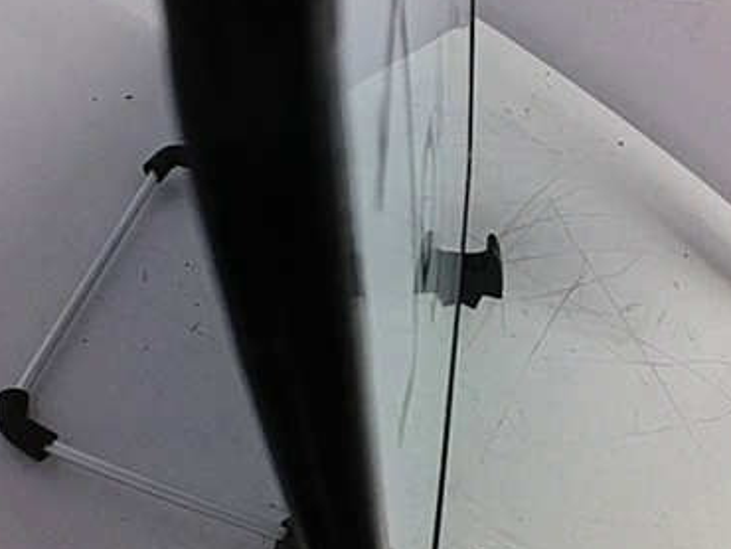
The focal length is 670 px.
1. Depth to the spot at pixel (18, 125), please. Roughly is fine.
Close to 28cm.
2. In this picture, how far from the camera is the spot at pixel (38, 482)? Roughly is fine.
Approximately 19cm.
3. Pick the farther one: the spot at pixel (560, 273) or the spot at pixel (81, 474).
That's the spot at pixel (560, 273).
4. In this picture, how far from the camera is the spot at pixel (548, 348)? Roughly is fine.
Roughly 34cm.
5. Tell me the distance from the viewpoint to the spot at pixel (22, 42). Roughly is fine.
About 32cm from the camera.
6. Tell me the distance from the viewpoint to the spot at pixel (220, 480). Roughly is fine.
About 22cm from the camera.
